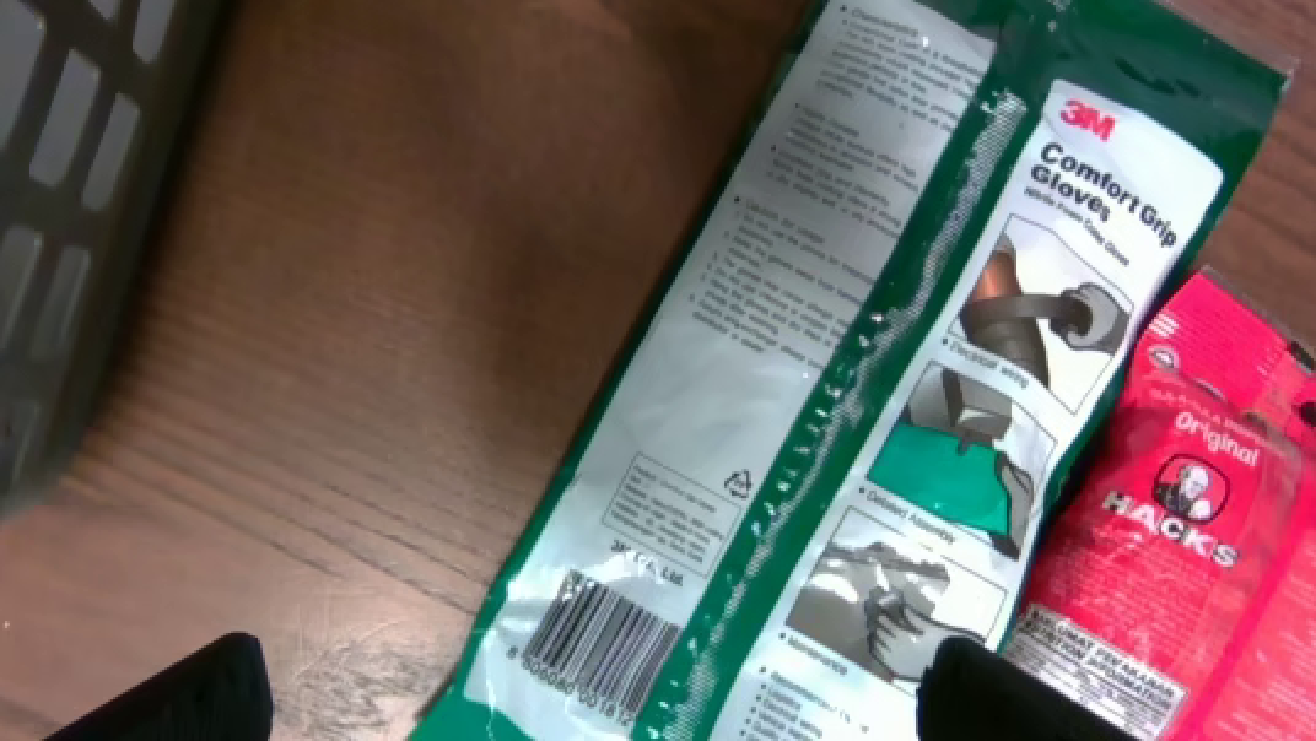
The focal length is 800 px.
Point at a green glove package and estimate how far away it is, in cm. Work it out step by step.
Location: (1002, 143)
Edge pixels: (656, 300), (1046, 512)
Span in pixels = √((1046 − 656)² + (512 − 300)²) = 444 px
Real span ≈ 12.8 cm
Distance = focal length × real span / span in pixels = 800 × 12.8 / 444 = 23.1 cm
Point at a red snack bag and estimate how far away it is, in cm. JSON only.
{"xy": [1192, 629], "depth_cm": 21.3}
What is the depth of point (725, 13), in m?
0.246
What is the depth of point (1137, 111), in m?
0.232
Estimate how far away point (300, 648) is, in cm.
23.3
